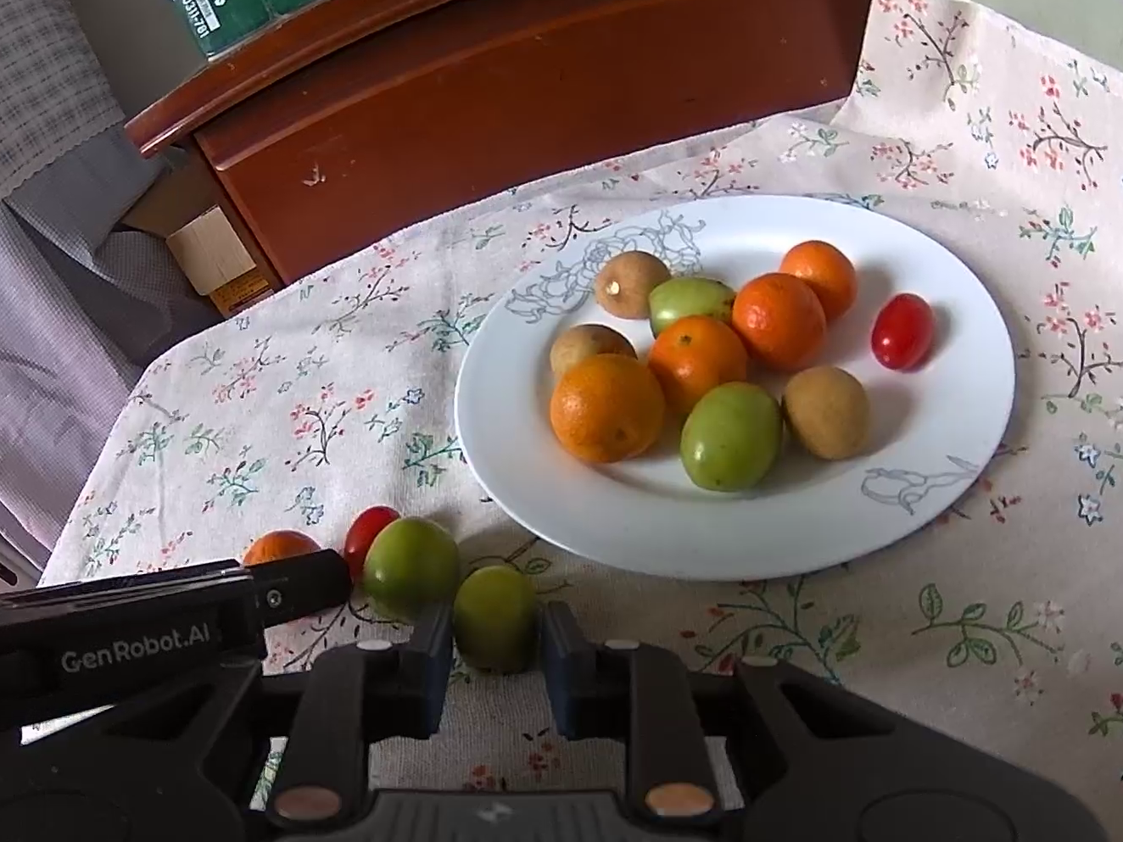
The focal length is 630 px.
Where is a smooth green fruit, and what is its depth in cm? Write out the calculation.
Pixel: (495, 616)
Opposite edges: (493, 673), (497, 565)
Size in the image = sqrt((497 - 493)^2 + (673 - 565)^2) = 108 px
True size ≈ 2.6 cm
Depth = focal length * true size / size in the image = 630 * 2.6 / 108 = 15.2 cm
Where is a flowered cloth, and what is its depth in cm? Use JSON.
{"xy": [926, 621], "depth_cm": 12.9}
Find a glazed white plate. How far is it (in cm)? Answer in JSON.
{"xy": [952, 408], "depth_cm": 15.4}
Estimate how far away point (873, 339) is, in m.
0.178
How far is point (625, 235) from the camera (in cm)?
27.8
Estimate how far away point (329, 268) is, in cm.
39.5
